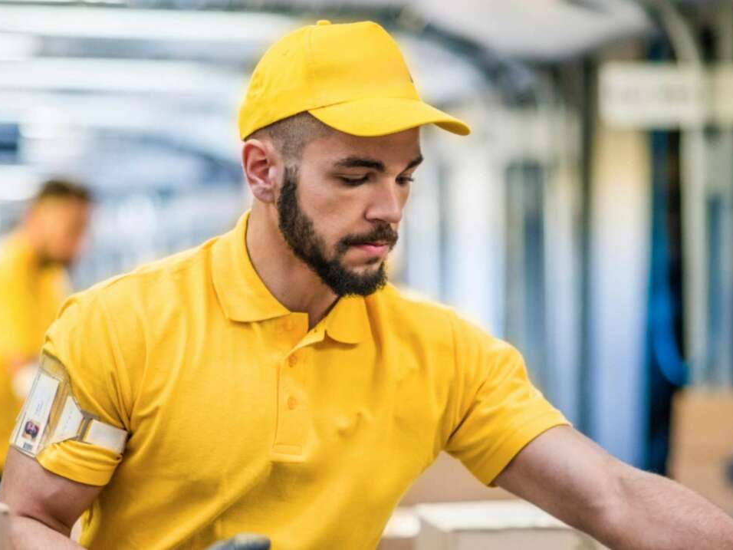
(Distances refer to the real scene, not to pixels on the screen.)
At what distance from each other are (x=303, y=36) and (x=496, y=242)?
803cm

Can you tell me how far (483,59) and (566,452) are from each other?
22.4 feet

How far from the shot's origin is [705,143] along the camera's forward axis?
665 centimetres

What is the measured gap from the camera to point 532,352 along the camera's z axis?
9.05m

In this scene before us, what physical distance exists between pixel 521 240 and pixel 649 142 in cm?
177

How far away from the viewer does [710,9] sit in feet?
22.8

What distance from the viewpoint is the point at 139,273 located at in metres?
1.89

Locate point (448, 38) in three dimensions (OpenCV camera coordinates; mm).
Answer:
(425, -1217, 8069)

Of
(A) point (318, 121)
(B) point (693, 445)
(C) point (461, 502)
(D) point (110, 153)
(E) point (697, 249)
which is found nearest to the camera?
(A) point (318, 121)

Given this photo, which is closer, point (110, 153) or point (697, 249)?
point (697, 249)

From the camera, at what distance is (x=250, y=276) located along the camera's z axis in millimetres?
1925

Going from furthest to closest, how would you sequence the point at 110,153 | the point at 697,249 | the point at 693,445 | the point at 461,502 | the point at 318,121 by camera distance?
the point at 110,153 → the point at 697,249 → the point at 693,445 → the point at 461,502 → the point at 318,121

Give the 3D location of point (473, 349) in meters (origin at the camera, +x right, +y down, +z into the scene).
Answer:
(0.14, 0.09, 1.99)

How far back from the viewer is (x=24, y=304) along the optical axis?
4763mm

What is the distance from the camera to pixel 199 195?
55.0 ft

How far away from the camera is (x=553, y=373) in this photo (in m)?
8.66

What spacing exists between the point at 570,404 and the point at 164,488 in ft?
22.8

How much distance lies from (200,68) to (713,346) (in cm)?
459

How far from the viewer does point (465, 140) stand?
1028cm

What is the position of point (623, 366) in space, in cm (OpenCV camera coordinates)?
(131, 47, 800)

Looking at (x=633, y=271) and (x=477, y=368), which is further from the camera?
(x=633, y=271)

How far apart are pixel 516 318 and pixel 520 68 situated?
151 centimetres

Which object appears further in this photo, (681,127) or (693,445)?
(681,127)
